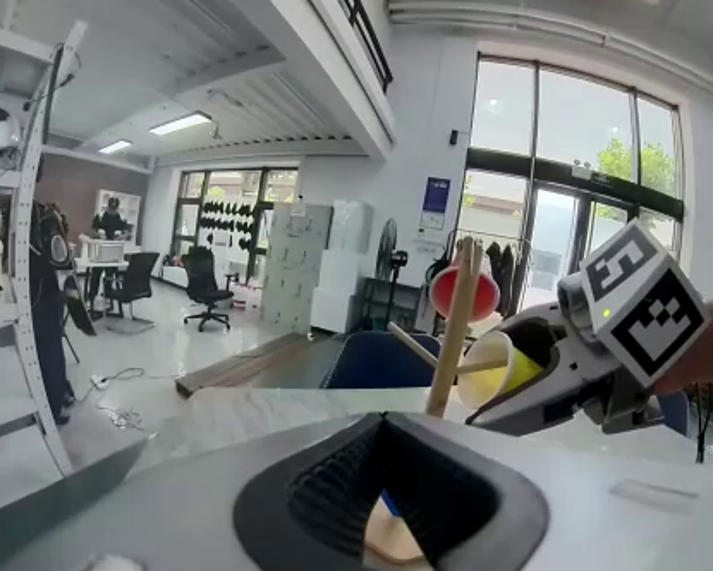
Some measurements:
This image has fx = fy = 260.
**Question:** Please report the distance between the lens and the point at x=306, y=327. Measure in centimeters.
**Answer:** 346.0

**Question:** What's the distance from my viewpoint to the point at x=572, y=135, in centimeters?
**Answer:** 264.3

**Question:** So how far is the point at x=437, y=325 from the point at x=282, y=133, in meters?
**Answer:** 3.605

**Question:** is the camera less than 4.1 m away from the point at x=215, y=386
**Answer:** yes

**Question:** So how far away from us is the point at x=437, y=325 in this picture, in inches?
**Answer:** 131.9

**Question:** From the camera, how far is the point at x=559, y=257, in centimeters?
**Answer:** 290.6

